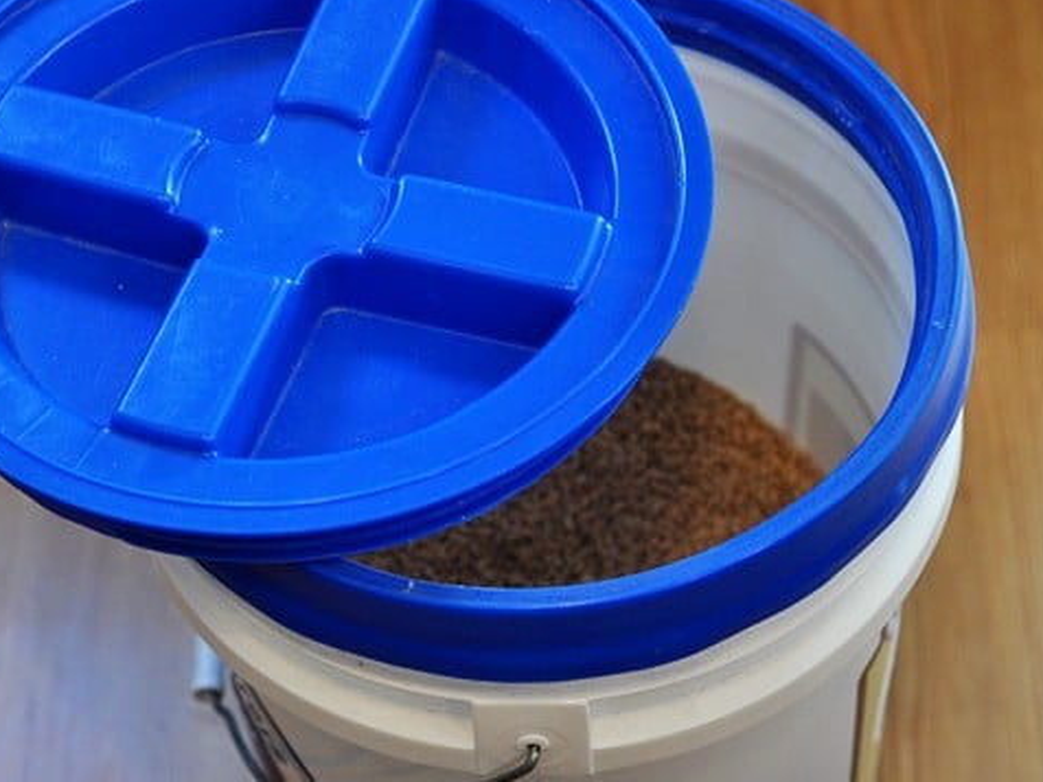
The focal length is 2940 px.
<question>which one is more distant the blue gasket seal seen at (765, 548) or the pile of grain
[A] the pile of grain
[B] the blue gasket seal</question>
<answer>[A] the pile of grain</answer>
